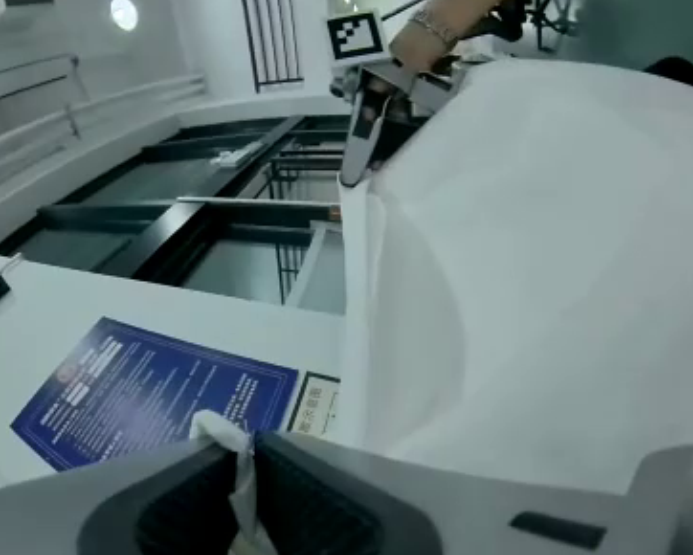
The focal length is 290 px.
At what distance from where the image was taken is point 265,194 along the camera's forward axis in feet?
6.10

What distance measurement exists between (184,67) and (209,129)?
1865 mm

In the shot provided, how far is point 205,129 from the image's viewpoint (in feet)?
12.13

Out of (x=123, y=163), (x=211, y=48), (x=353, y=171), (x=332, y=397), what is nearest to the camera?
(x=353, y=171)

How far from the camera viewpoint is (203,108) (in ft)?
11.63

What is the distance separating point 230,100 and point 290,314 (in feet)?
15.18

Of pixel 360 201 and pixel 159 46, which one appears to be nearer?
pixel 360 201

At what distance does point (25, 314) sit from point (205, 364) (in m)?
0.58

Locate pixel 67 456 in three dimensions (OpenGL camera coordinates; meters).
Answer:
(-0.391, -0.278, -0.253)

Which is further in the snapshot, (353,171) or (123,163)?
(123,163)

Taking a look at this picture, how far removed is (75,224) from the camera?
1687mm

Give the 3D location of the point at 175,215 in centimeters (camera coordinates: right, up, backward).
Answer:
(-91.4, 36.0, -138.0)

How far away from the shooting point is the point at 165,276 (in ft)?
3.78

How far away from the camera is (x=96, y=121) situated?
7.792ft

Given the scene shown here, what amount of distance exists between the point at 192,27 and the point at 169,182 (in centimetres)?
358.9

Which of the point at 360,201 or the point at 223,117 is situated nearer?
the point at 360,201

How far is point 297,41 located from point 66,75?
11.229 ft

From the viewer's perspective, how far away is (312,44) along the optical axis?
12.815ft

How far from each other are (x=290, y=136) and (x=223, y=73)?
2882 millimetres

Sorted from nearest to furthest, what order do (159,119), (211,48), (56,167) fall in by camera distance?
(56,167)
(159,119)
(211,48)

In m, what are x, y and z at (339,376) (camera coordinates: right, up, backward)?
(-0.006, -0.152, -0.445)

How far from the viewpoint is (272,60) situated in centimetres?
408.9

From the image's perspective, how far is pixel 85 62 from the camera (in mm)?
2321
